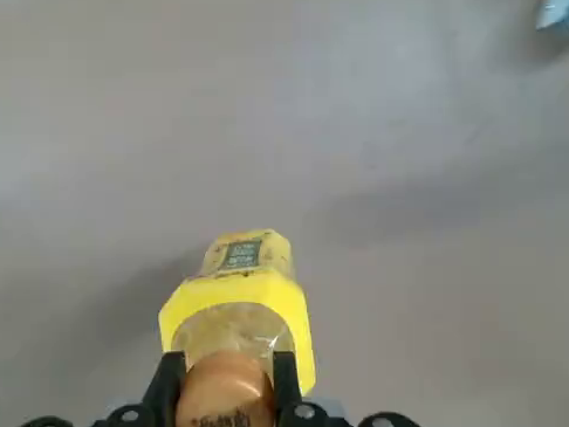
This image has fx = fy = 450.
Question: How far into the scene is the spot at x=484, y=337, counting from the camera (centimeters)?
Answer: 55.6

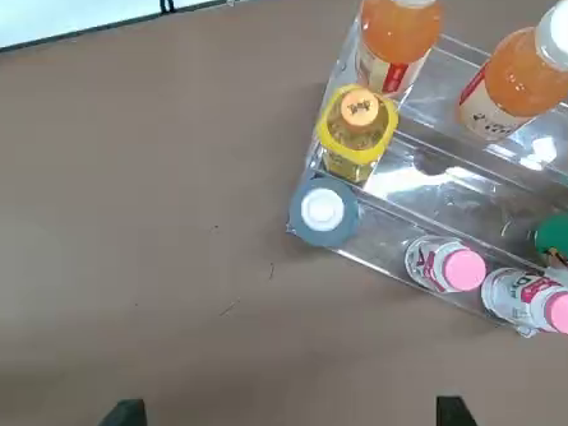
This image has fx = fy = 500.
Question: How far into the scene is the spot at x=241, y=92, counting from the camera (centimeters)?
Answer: 69.5

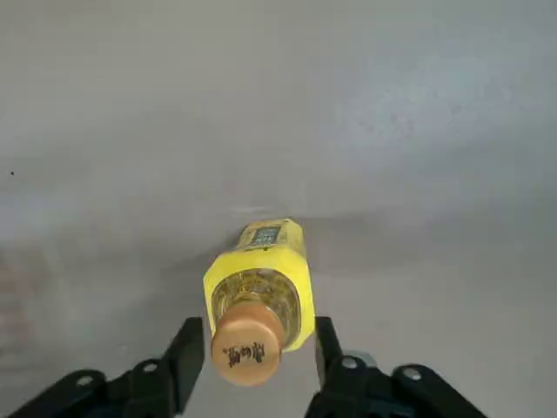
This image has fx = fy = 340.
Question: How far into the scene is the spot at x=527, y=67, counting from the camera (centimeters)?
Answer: 32.6

